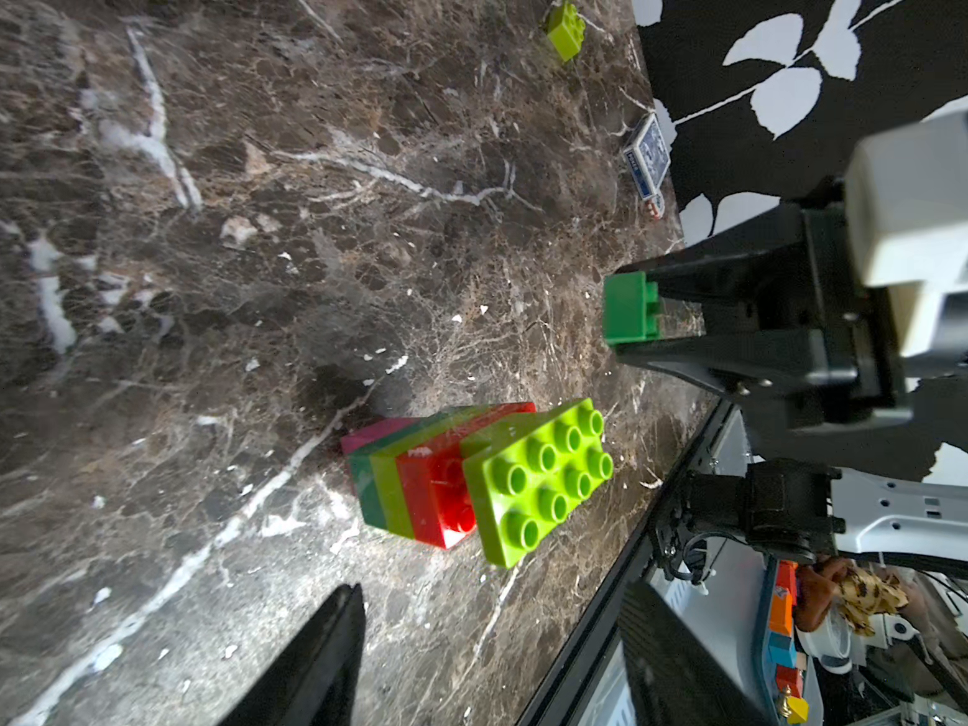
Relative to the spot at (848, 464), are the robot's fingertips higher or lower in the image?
In the image, the robot's fingertips appear lower than the spot at (848, 464).

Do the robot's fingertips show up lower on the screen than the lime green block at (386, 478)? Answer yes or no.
Yes.

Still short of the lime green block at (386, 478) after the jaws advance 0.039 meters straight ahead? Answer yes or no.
yes

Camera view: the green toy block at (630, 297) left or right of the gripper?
I'm going with right.

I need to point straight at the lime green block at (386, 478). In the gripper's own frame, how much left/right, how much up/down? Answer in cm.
You'd move 3.8 centimeters to the left and 2.3 centimeters down.

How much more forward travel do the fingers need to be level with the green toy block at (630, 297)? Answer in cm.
12.8 centimeters forward.

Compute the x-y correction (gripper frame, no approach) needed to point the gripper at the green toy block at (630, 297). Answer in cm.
The sideways and vertical offset from the gripper's axis to the green toy block at (630, 297) is 6.9 centimeters to the right and 2.4 centimeters up.

